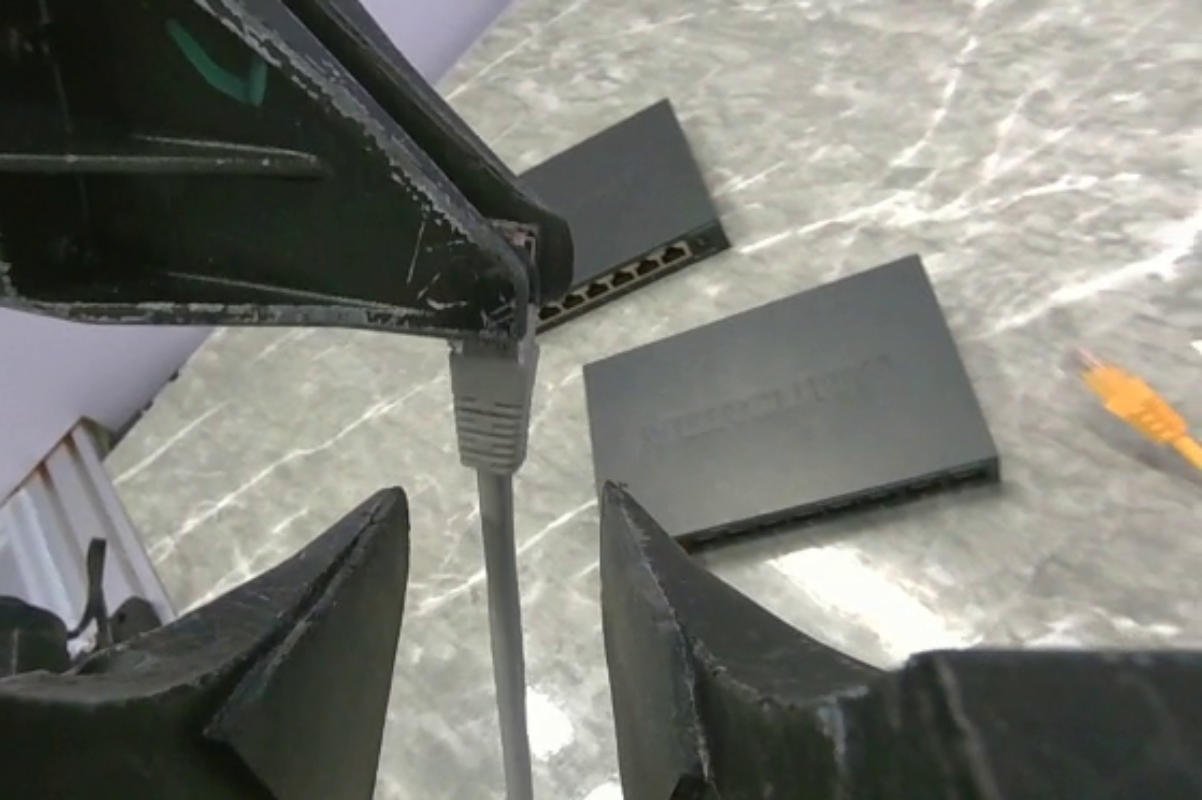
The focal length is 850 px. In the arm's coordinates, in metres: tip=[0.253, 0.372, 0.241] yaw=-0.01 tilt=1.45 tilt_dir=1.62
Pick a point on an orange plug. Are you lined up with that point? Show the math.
Orange plug: at (1123, 394)
Going straight down, the gripper lands at: (499, 511)
Gap right in the image ≈ 0.134 m
Gap up in the image ≈ 0.096 m
Image right, in the arm's axes = (cos(yaw), sin(yaw)) = (cos(-0.01), sin(-0.01)) = (1.000, -0.010)
Image up, in the arm's axes = (-sin(yaw), cos(yaw)) = (0.010, 1.000)
Move = gap right × image right + gap up × image up = 0.134 × (1.000, -0.010) + 0.096 × (0.010, 1.000) = (0.135, 0.095) m
Target = tip + move = (0.253, 0.372) + (0.135, 0.095) = (0.388, 0.467) m
Distance to move = √(0.135² + 0.095²) = 0.165 m
Lined up (within 0.02 m)? 0.165 ≥ 0.02, so no
